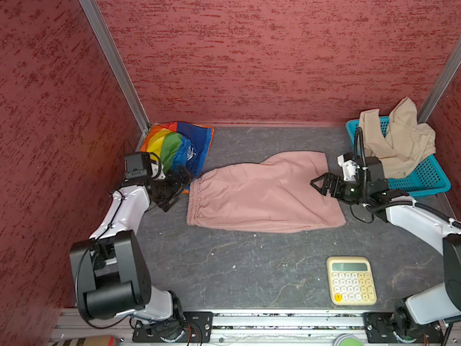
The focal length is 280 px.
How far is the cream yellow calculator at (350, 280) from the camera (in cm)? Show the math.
True span ≈ 13.3 cm
Edges: (327, 280), (374, 280)
Apparent span = 374 − 327 = 47 px
Distance from the camera = focal length × true span ÷ apparent span = 280 × 13.3 ÷ 47 = 79.2 cm
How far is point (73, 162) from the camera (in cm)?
82.1
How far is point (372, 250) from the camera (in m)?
0.900
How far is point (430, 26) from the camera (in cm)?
94.3
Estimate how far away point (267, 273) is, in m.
0.851
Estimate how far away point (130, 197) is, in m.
0.579
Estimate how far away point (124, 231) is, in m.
0.471
